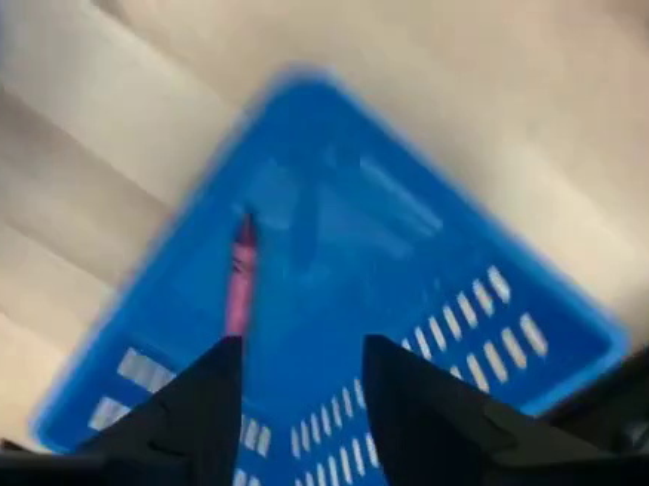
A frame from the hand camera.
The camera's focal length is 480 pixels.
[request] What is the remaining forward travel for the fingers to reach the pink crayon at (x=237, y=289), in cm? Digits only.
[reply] 7.9
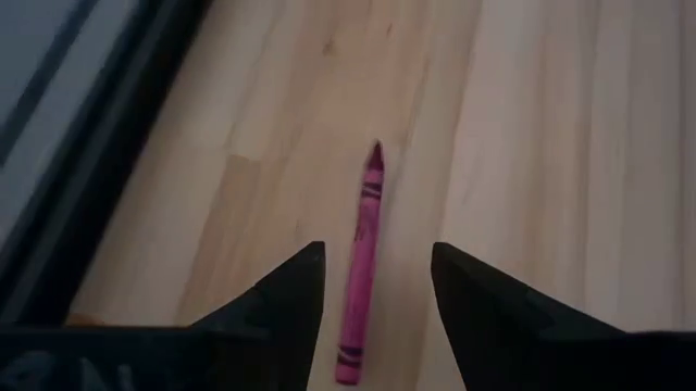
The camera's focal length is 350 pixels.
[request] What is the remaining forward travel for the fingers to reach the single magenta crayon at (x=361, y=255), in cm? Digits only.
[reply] 2.1
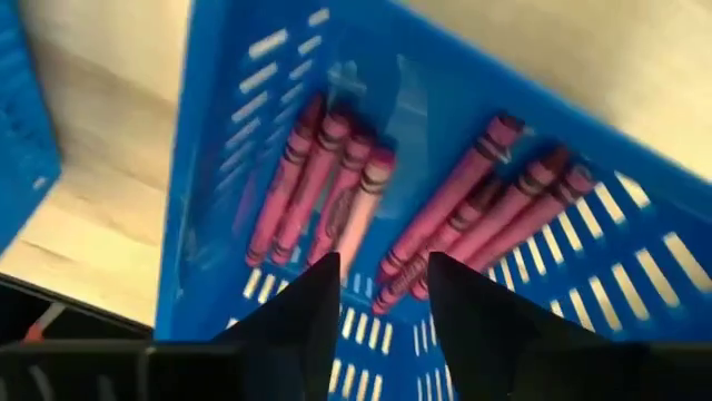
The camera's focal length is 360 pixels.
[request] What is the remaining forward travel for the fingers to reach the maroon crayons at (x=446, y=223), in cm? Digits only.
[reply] 2.1
